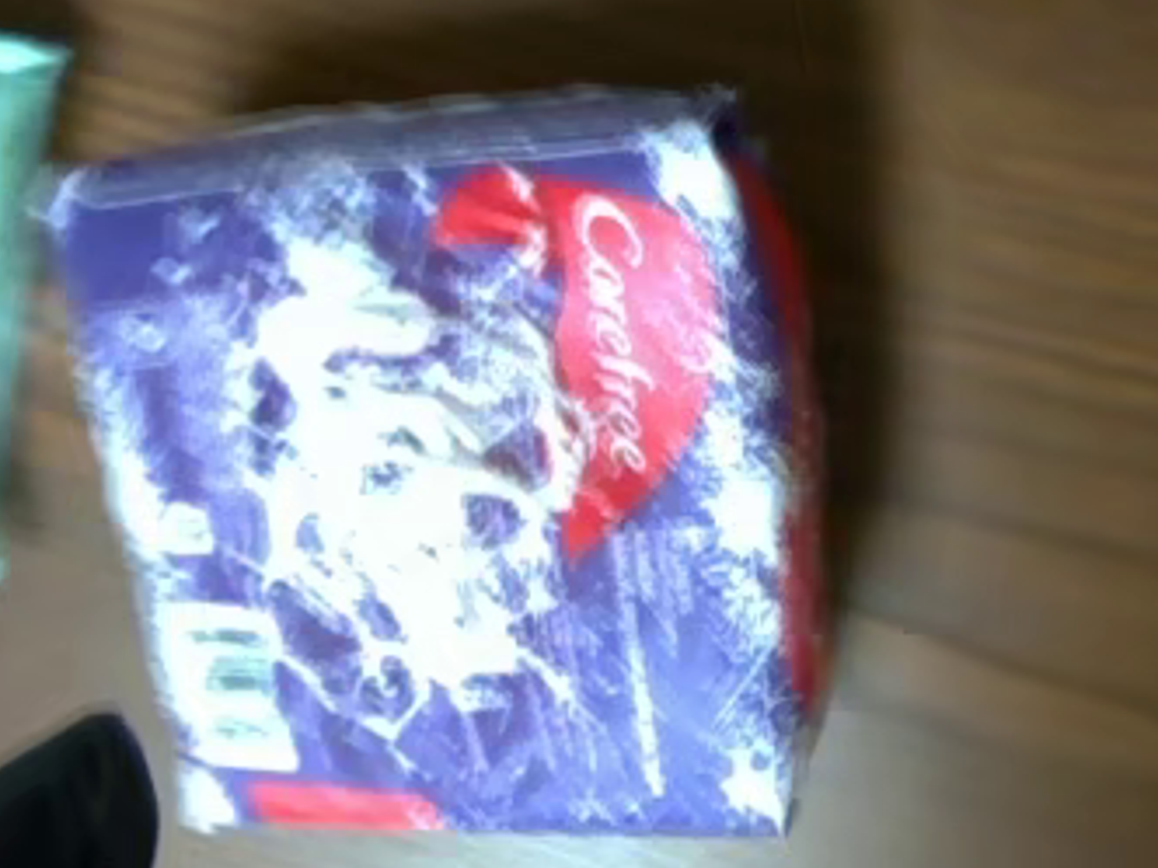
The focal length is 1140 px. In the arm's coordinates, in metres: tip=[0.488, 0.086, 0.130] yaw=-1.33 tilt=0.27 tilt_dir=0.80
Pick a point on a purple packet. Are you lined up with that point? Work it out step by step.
Purple packet: at (451, 406)
Where the gripper would land: (749, 488)
Offset right in the image ≈ -0.047 m
Offset up in the image ≈ 0.011 m
Image right, in the arm's axes = (cos(yaw), sin(yaw)) = (cos(-1.33), sin(-1.33)) = (0.238, -0.971)
Image up, in the arm's axes = (-sin(yaw), cos(yaw)) = (0.971, 0.238)
Move = offset right × image right + offset up × image up = -0.047 × (0.238, -0.971) + 0.011 × (0.971, 0.238) = (-0.001, 0.048) m
Goal = tip + move = (0.488, 0.086) + (-0.001, 0.048) = (0.487, 0.134) m
Length of the move = √((-0.001)² + 0.048²) = 0.048 m
Lined up (within 0.02 m)? 0.048 ≥ 0.02, so no
